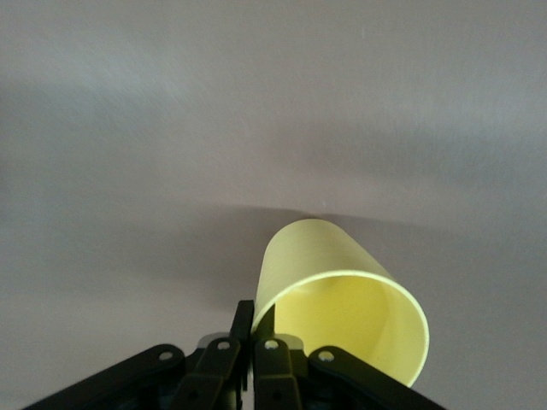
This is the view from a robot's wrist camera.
From this vantage point, how far off is the yellow cup at column 341, row 317 (cm)? Reply in plain English. -> It's about 21.1 centimeters away.
Report the point-to-point distance between the yellow cup at column 341, row 317 and the spot at pixel column 154, row 93. Give it in cm. Reply in plain English. -> approx 18.2 centimeters
What's the z-distance of the spot at pixel column 221, row 374 from the camera (cm)? Reply in plain English. -> I'd estimate 9.6 centimeters.
Between the spot at pixel column 195, row 67 and the spot at pixel column 301, row 289, which is at greater depth? Reply in plain English. -> The spot at pixel column 301, row 289 is further away.
Does the spot at pixel column 154, row 93 lie beyond 14 centimeters of the camera? Answer yes or no. -> yes
